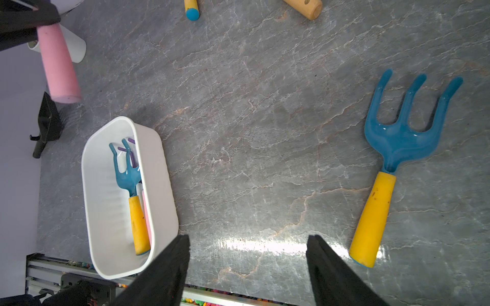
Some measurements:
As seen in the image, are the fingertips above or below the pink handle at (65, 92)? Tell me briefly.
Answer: In the image, the fingertips are below the pink handle at (65, 92).
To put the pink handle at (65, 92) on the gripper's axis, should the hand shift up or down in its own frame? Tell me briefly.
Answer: Go up.
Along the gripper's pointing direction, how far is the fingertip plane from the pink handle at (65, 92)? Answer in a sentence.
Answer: Along the gripper's pointing direction, the pink handle at (65, 92) lies ahead of the fingertips by 12.1 centimeters.
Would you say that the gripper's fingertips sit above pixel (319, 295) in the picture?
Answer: Yes.
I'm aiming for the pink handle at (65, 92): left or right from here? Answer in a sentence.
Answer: To grasp the pink handle at (65, 92), the jaws have to slide left.
